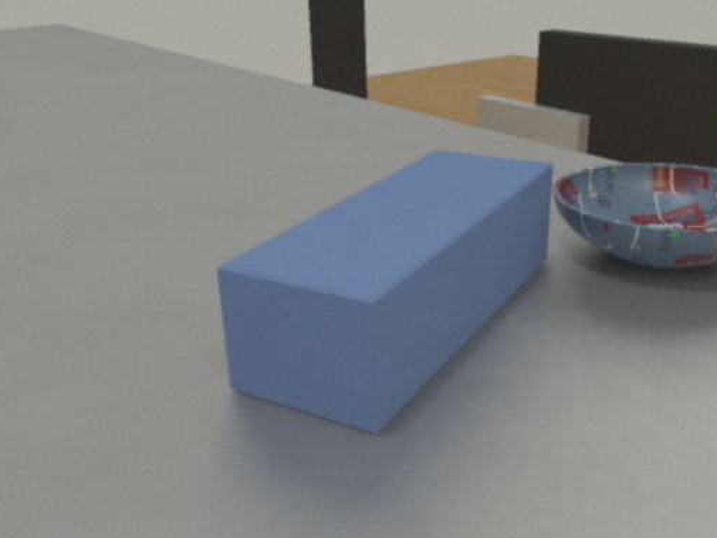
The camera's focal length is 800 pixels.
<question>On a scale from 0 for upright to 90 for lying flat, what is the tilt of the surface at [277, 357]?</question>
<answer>About 0°</answer>
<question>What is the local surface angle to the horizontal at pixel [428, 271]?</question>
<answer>About 89°</answer>
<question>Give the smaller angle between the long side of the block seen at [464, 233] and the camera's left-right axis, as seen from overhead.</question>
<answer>About 59°</answer>
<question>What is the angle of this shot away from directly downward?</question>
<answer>About 67°</answer>
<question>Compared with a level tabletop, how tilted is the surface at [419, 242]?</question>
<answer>About 0°</answer>
